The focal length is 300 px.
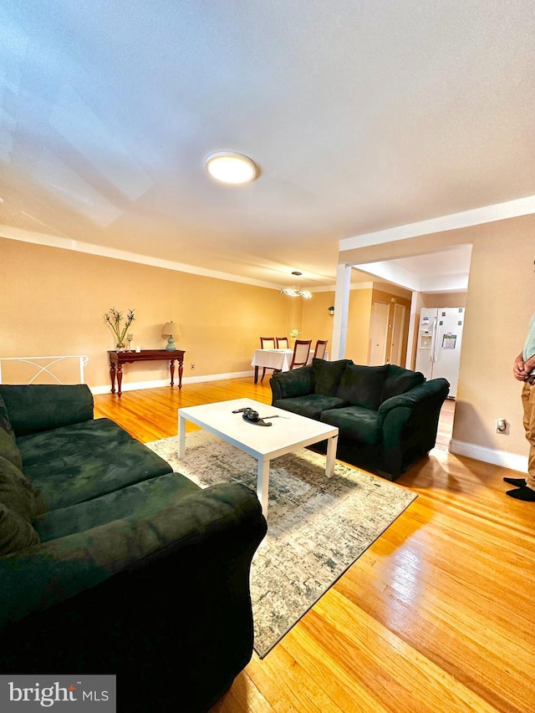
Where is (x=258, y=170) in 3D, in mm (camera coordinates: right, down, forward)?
(-68, -1438, 2291)

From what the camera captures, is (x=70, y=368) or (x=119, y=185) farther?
(x=70, y=368)

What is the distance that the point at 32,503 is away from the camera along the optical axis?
1.13 meters

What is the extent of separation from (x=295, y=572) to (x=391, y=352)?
713cm

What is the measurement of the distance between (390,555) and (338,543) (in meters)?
0.28

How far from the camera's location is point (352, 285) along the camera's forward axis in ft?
23.1

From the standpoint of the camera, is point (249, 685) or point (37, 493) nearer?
point (249, 685)

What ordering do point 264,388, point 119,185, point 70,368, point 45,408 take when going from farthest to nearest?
point 264,388
point 70,368
point 119,185
point 45,408

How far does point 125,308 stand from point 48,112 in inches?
146

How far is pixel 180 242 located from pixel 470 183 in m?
3.52

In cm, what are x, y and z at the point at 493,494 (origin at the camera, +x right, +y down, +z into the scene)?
(173, 105, 226)

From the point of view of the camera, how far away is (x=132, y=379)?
5.41 m

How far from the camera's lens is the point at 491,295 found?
280 centimetres

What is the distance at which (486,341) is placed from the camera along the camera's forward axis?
9.29 feet

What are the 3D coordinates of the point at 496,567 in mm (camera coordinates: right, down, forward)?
(1204, 1114, 1557)

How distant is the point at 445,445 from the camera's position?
10.5ft

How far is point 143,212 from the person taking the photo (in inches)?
126

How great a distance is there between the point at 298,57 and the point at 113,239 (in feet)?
12.6

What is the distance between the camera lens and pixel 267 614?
1254 mm

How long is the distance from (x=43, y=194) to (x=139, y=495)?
3141 millimetres

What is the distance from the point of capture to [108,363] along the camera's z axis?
5113 millimetres

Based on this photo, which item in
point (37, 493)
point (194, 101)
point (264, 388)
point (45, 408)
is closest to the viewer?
point (37, 493)

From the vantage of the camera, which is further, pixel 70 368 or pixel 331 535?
pixel 70 368
